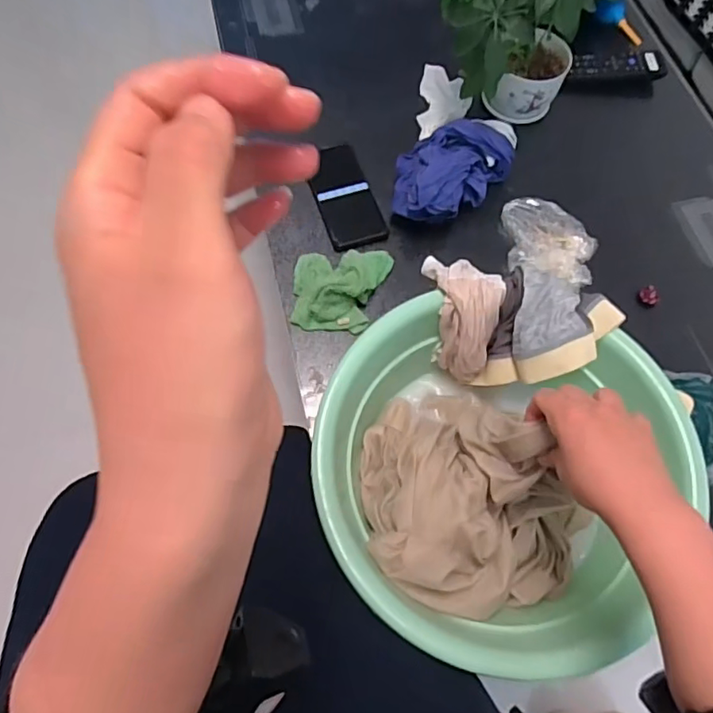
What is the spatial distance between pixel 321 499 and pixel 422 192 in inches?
15.53

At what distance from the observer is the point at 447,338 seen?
0.574 m

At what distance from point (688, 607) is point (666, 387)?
0.276 metres

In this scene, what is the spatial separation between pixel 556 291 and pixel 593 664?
0.329m

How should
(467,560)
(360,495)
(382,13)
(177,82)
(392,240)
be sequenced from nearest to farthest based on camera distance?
(177,82)
(467,560)
(360,495)
(392,240)
(382,13)

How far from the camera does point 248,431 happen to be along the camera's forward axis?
0.148 m

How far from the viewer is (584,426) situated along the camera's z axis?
0.379m

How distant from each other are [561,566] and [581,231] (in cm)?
43.1

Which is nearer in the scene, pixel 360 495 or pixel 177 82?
pixel 177 82

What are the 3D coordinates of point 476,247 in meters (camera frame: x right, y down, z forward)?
(0.162, -0.147, 0.742)

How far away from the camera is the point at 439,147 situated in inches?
27.63

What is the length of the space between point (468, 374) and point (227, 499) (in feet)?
1.577

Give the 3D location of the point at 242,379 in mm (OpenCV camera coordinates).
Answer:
(-29, 6, 142)

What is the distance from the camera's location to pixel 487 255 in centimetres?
73.1

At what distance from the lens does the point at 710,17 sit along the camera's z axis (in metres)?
1.249

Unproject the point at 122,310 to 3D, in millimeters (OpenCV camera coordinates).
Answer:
(-56, -11, 131)

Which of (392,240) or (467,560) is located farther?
(392,240)

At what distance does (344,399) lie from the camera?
528 mm

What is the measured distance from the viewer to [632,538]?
33.4 cm

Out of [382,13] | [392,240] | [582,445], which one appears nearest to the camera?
[582,445]

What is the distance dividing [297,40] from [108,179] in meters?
0.875

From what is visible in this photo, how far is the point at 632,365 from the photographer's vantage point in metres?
0.540

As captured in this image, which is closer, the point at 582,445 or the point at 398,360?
the point at 582,445
